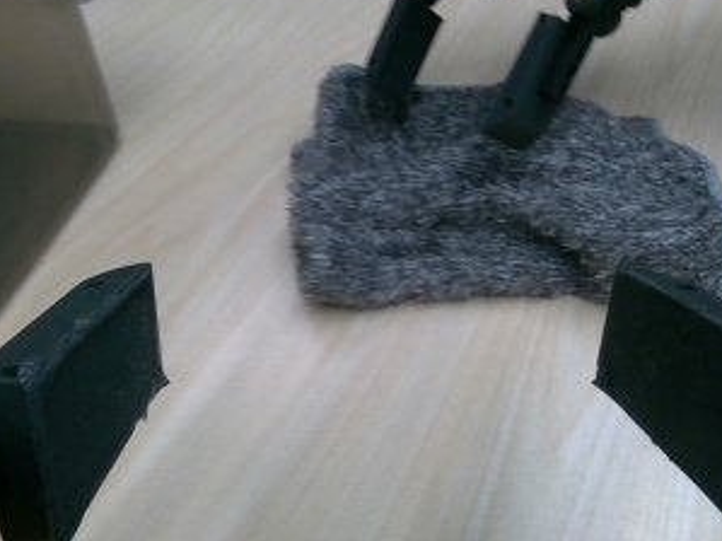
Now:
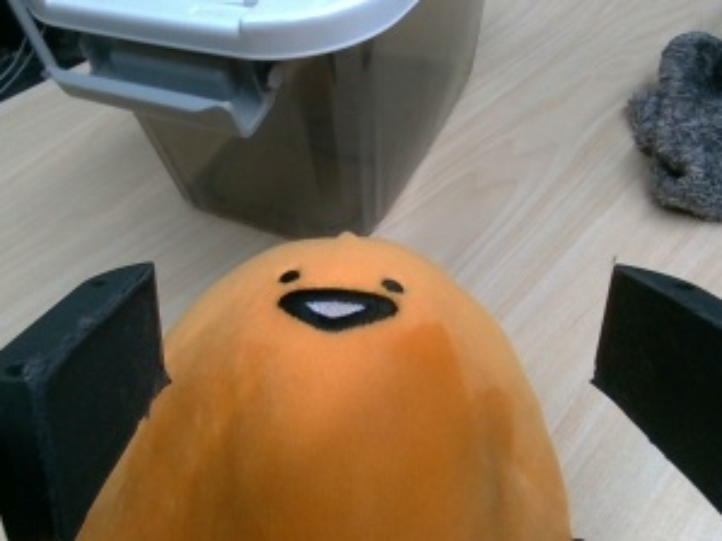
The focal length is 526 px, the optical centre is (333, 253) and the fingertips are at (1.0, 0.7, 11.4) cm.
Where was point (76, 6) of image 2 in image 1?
out of view
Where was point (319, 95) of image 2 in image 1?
out of view
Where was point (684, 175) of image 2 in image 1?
[308, 265]
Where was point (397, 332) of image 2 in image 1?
out of view
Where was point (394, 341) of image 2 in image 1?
out of view
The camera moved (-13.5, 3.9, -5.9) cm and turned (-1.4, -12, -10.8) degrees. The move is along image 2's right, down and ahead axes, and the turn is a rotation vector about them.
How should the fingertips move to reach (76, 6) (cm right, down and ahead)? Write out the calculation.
In image 1: out of view, so can't triangulate
Depth by eye ≈ 18.3 cm
Right of the camera = (x - centre x) · depth / focal length = (76 - 333) · 18.3 / 526 = -8.9 cm
Down from the camera = (y - centre y) · depth / focal length = (6 - 253) · 18.3 / 526 = -8.6 cm
Offset = (right, down, depth) - fingertips = (-8.9, -8.6, 18.3) - (1.0, 0.7, 11.4) = (-9.9, -9.3, 6.9) cm
Between the fingers? no
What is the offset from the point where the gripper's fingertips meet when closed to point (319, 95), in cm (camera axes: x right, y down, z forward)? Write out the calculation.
In image 1: out of view, so can't triangulate
Depth by eye ≈ 19.8 cm
Right of the camera = (x - centre x) · depth / focal length = (319 - 333) · 19.8 / 526 = -0.5 cm
Down from the camera = (y - centre y) · depth / focal length = (95 - 253) · 19.8 / 526 = -5.9 cm
Offset = (right, down, depth) - fingertips = (-0.5, -5.9, 19.8) - (1.0, 0.7, 11.4) = (-1.5, -6.6, 8.4) cm
Between the fingers? no
